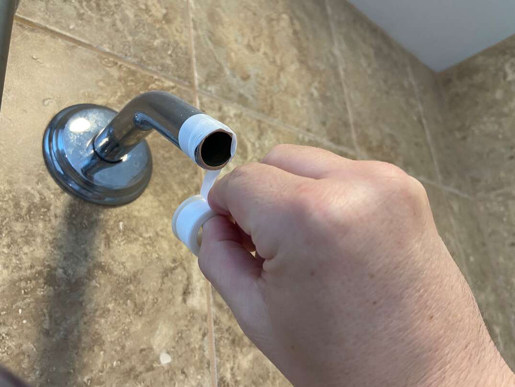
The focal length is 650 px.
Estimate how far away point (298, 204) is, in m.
0.291
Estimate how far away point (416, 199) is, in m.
0.305
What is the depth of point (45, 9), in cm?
40.9
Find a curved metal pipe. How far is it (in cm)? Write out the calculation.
Position in the image: (165, 124)
Opposite edges: (108, 124), (231, 139)
Size in the image = sqrt((231 - 108)^2 + (139 - 124)^2) = 124 px
Real size ≈ 6.5 cm
Depth = focal length * real size / size in the image = 650 * 6.5 / 124 = 34.1 cm
